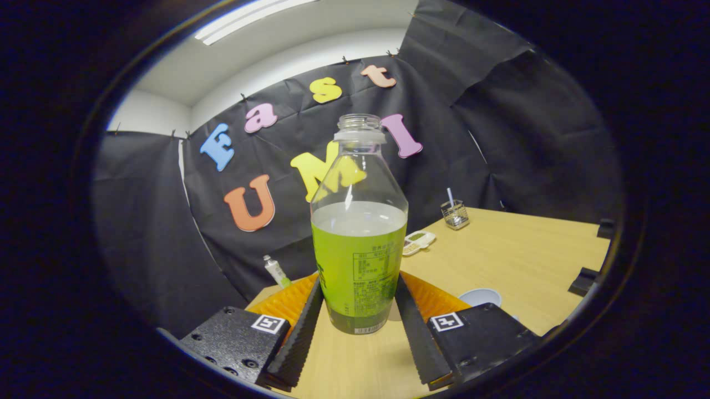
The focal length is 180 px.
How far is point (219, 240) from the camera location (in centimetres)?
71.4

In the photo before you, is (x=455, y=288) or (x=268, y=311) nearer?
(x=268, y=311)

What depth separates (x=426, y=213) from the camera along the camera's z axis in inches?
34.18

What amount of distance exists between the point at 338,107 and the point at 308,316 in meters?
1.031

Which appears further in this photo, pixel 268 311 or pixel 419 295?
pixel 419 295

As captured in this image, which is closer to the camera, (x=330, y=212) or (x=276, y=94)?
(x=330, y=212)

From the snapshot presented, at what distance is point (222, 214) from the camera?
2.473ft

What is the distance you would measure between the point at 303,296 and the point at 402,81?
1286mm

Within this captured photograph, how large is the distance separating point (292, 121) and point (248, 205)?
0.568 metres

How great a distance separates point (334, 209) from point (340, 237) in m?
0.018

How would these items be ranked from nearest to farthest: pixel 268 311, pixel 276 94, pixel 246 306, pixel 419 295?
pixel 268 311 < pixel 419 295 < pixel 246 306 < pixel 276 94

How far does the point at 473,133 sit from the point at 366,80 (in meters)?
0.763

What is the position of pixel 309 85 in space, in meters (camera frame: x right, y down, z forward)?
(-0.313, -0.845, 0.837)

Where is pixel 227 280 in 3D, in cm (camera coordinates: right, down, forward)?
(-73.1, 49.1, 68.2)

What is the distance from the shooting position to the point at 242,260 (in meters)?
0.749

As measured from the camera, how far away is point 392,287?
0.370 ft

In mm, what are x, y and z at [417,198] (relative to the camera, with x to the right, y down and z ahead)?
(288, -26, 869)

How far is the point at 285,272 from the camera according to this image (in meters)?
0.795

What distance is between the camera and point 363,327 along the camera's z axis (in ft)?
0.359

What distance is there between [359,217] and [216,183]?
1070 mm

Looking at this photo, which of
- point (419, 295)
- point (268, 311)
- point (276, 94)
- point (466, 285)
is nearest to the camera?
point (268, 311)

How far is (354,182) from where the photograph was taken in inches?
3.93

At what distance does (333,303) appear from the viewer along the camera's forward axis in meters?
0.110
